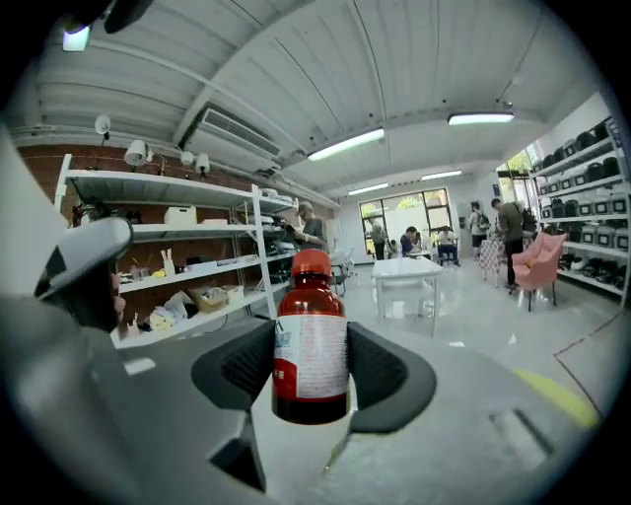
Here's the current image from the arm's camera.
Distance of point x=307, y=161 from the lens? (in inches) 110.7in
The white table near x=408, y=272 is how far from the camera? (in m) 1.071m
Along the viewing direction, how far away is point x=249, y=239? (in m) 2.325m
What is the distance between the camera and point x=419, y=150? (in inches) 95.0in
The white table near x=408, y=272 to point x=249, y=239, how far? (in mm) 2211mm
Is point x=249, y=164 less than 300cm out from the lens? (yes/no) yes
